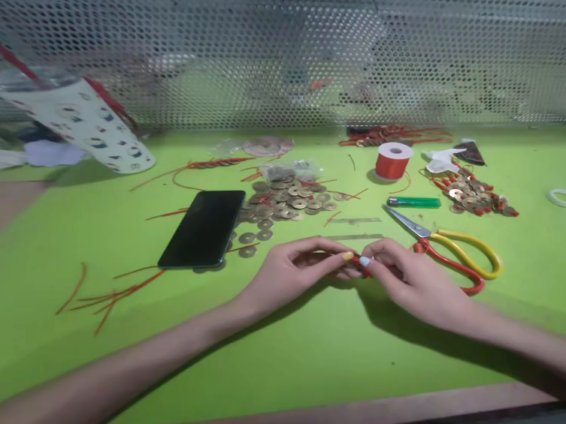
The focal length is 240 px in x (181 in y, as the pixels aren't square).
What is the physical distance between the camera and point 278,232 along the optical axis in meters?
0.364

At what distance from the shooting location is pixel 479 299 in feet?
0.765

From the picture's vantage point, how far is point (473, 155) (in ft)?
1.320

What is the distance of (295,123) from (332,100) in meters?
0.166

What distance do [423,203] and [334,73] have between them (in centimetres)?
60.5

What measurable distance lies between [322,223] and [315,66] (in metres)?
0.632

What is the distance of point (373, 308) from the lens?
10.02 inches

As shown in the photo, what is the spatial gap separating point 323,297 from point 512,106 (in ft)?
2.644

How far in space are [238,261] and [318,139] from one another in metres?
0.367

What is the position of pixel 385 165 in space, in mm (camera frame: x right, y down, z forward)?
(182, -112, 390)

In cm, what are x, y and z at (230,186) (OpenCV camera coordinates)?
(-8.2, -5.8, 44.3)

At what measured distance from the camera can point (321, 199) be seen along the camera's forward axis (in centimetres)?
38.9

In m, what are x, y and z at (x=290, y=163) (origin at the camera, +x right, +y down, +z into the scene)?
(0.018, -0.125, 0.464)

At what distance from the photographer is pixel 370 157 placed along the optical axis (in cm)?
45.1

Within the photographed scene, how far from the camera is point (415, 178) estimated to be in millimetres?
390

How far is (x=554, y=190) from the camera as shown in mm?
303

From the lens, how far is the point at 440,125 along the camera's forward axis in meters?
0.510
